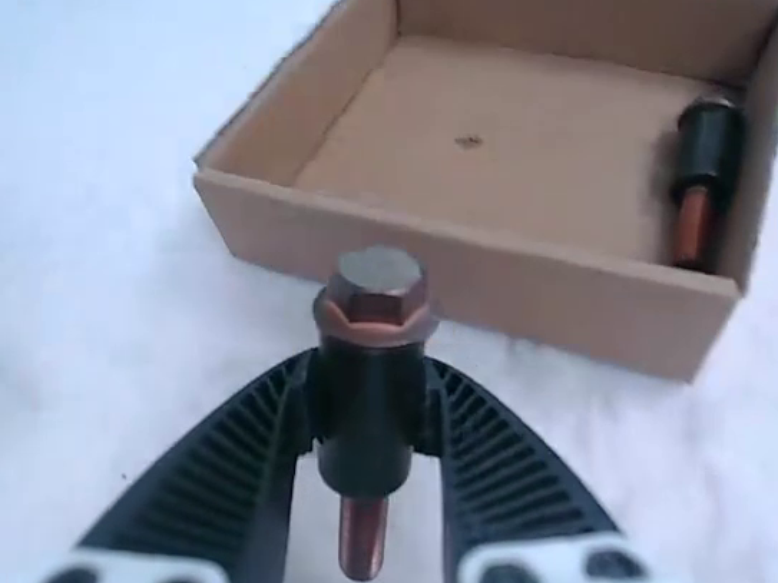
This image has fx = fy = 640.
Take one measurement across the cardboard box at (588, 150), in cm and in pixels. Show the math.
Actual size ≈ 16.0 cm
Opposite edges: (267, 79), (768, 190)
Size in the image = √((768 - 267)² + (190 - 79)²) = 513 px
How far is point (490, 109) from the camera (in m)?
0.264
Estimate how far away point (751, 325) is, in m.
0.188
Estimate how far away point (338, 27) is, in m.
0.251
